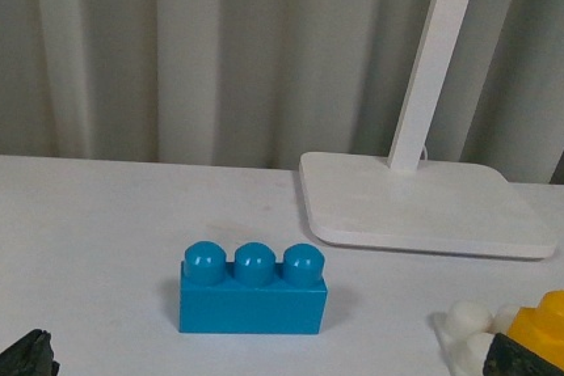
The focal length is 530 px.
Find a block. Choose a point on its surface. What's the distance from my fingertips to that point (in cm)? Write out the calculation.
Where the fingertips would meet: pixel (267, 348), depth ≈ 10.2 cm
Block: pixel (255, 292), depth ≈ 32.8 cm
Forward = object depth − fingertip depth = 32.8 − 10.2 = 22.6 cm
Right of the fingertips ≈ 1.5 cm
Down from the fingertips ≈ 0.6 cm
Distance = √(forward² + right² + down²) = √(22.6² + 1.5² + 0.6²) = 22.7 cm
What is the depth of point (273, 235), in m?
0.461
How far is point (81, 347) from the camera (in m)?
0.331
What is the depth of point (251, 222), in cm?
47.7
